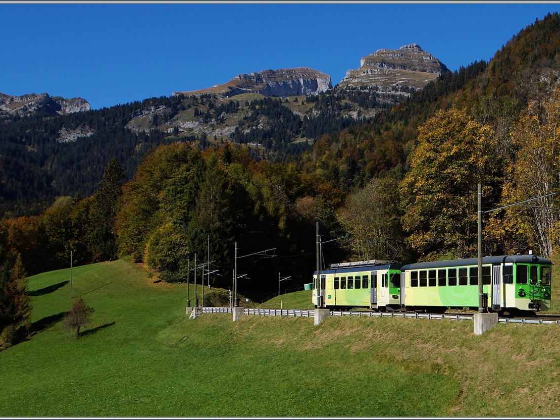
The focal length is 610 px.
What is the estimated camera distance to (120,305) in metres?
71.6

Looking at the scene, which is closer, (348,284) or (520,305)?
(520,305)

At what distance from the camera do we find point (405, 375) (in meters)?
27.2

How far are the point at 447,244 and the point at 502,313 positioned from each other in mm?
23656

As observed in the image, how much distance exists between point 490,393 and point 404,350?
768 cm

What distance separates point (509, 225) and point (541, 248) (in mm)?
3591

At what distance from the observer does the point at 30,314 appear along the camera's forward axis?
2677 inches

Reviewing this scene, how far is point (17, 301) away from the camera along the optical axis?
67.8 metres

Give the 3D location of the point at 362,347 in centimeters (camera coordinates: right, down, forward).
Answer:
(450, 753, 3338)

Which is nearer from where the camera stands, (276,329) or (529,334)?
(529,334)

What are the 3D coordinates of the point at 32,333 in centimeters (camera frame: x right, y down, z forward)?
(-2719, 1354, 6686)

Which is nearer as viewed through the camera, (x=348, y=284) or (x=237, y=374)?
(x=237, y=374)

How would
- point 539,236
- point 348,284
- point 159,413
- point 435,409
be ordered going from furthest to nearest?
1. point 539,236
2. point 348,284
3. point 159,413
4. point 435,409

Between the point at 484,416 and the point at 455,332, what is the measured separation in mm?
8186

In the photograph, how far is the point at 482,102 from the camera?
6951cm

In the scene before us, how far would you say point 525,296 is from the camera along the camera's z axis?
30.2 metres

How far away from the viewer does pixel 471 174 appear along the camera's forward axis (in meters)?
55.9

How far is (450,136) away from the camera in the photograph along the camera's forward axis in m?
56.9

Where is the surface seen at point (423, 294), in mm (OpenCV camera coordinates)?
(8614, 5064, 36504)

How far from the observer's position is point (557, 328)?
24.3 m

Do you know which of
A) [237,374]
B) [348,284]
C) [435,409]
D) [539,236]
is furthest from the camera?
[539,236]

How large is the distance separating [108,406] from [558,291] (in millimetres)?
31010

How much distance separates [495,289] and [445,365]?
661 centimetres
